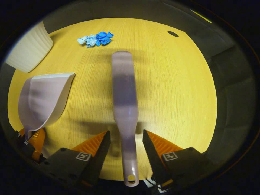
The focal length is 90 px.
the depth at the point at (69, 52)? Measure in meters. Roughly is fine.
roughly 0.16 m
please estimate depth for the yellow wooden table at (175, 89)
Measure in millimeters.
roughly 166 mm
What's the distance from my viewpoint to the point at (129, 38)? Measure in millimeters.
roughly 183 mm
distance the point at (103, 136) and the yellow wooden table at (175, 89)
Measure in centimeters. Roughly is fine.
roughly 17 cm
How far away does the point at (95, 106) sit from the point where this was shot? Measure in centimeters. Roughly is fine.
roughly 15 cm
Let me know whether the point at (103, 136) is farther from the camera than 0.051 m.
yes
